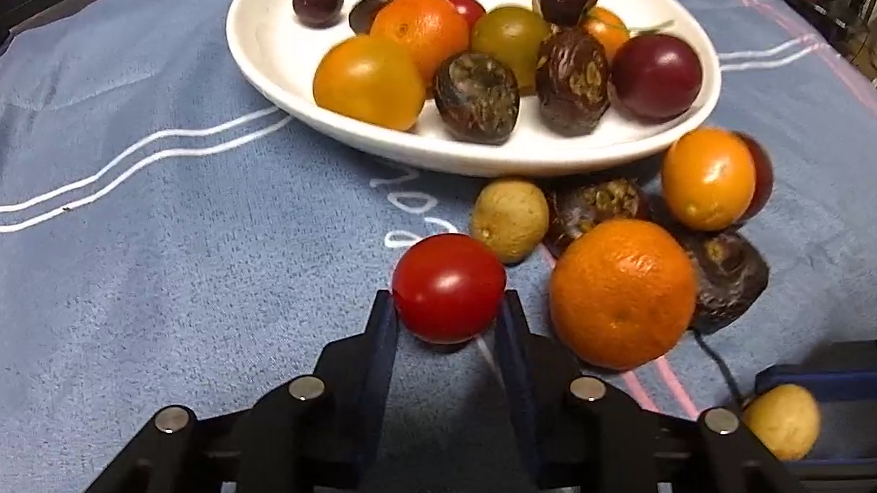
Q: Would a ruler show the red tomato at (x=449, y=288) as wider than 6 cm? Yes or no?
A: no
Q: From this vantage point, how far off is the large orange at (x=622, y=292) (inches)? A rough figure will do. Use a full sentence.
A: The depth of the large orange at (x=622, y=292) is 4 in.
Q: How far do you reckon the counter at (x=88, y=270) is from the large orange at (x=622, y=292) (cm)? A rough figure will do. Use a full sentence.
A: In the real scene, the counter at (x=88, y=270) and the large orange at (x=622, y=292) are separated by 18 cm, point to point.
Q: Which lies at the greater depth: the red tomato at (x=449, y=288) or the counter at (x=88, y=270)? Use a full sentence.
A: For the red tomato at (x=449, y=288) versus the counter at (x=88, y=270), the deeper object is the counter.
